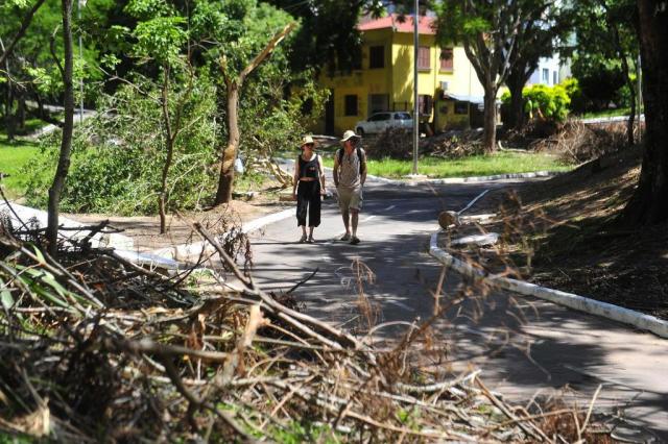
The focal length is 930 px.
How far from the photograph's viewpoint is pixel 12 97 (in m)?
51.2

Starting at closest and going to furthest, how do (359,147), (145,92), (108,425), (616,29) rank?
(108,425), (359,147), (145,92), (616,29)

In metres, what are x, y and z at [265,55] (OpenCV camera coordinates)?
(-1.48, -3.61, 20.19)

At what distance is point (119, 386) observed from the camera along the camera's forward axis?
4219 mm

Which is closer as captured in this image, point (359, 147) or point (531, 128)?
point (359, 147)

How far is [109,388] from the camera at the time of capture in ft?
13.6

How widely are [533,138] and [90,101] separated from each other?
86.6 feet

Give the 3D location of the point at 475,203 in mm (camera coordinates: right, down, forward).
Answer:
(3263, -421, 21500)

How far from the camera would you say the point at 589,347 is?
8016 millimetres

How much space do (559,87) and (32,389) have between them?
56.9 metres

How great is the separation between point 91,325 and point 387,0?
50.2m

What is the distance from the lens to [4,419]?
13.2ft

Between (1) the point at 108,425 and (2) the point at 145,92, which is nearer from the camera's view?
(1) the point at 108,425

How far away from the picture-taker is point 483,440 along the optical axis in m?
4.66

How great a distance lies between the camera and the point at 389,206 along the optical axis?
22078 mm

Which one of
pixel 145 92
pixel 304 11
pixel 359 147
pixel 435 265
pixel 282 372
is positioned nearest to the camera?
pixel 282 372

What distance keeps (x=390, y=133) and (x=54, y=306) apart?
35.1 metres

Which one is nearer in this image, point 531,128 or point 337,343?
point 337,343

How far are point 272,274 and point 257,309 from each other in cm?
711

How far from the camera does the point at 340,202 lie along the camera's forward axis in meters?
15.3

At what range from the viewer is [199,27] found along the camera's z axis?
59.3 feet

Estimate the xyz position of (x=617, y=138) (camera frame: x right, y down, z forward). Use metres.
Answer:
(10.24, -3.04, 33.69)

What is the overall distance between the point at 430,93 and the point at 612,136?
105 ft
